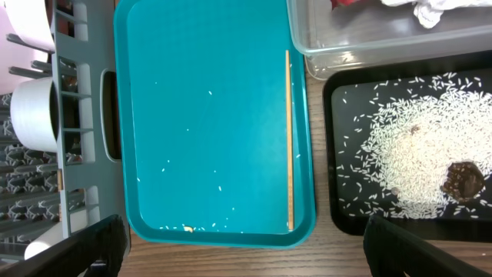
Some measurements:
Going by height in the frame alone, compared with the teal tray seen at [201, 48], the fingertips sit lower.
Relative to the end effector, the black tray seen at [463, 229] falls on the right.
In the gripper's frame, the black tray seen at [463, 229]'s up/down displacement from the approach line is 5.2 in down.
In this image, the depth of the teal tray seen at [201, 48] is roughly 14.9 in.
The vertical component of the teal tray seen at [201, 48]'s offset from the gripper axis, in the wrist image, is 1.4 in up.
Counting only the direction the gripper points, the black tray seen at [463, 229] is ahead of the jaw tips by 5.2 in.
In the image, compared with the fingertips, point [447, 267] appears lower.
